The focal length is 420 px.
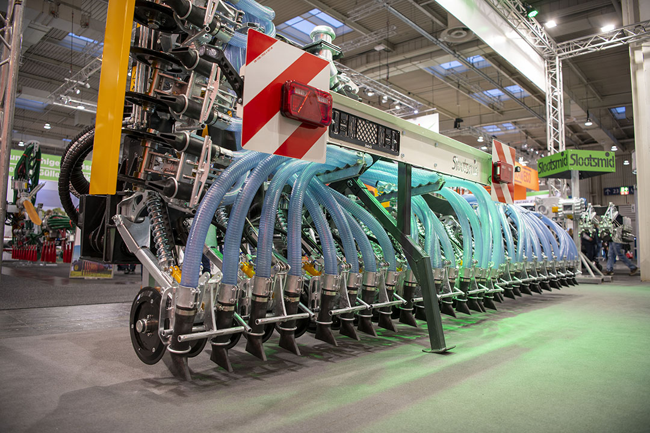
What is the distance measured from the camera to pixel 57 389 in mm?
1900

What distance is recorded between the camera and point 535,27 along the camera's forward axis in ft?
31.6

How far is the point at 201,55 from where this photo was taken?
2107mm

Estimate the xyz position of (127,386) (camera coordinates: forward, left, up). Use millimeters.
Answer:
(1975, 921, -792)

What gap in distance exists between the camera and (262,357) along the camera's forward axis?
2.22 metres

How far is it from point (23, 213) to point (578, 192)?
12618mm

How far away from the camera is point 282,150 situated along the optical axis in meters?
1.96

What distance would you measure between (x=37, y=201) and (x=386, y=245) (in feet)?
58.2

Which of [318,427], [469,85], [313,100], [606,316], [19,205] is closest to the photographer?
[318,427]

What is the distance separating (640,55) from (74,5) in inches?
499

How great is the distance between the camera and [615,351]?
2703mm

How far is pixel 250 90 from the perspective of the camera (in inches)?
73.0

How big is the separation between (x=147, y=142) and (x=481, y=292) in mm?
3218

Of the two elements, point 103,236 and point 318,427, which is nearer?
point 318,427

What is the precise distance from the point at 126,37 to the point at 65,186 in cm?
177

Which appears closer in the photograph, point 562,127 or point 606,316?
point 606,316

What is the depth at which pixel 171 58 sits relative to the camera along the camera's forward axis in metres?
2.10

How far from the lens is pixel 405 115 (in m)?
14.3

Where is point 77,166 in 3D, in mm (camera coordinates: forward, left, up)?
(3184, 1855, 377)

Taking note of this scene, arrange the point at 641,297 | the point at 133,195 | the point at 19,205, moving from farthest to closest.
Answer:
the point at 19,205
the point at 641,297
the point at 133,195

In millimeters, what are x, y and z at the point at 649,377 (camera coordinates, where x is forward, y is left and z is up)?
(2150, -1644, -820)

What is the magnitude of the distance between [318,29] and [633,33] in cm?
940

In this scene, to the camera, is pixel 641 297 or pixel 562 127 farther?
pixel 562 127
